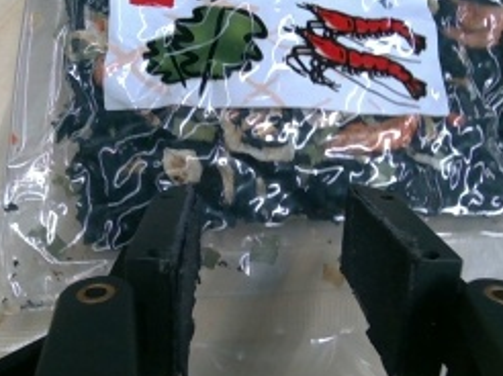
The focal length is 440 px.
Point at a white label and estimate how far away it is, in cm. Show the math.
Position in the image: (281, 17)
Opposite edges: (109, 31), (436, 31)
Apparent span = 436 − 109 = 327 px
Real span ≈ 10.2 cm
Depth = focal length × real span ÷ apparent span = 440 × 10.2 ÷ 327 = 13.7 cm
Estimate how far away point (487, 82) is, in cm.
13.3
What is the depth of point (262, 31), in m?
0.136
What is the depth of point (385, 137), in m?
0.126
